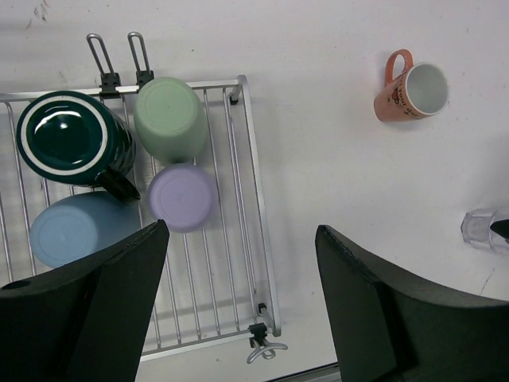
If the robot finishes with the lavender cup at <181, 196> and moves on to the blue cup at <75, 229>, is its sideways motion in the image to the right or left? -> left
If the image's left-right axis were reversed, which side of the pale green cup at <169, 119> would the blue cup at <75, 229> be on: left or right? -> right
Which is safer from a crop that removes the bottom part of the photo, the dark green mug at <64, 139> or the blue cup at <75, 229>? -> the dark green mug
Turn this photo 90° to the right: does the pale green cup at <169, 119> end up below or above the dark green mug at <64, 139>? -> below
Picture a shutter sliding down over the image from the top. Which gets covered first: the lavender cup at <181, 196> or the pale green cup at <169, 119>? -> the pale green cup
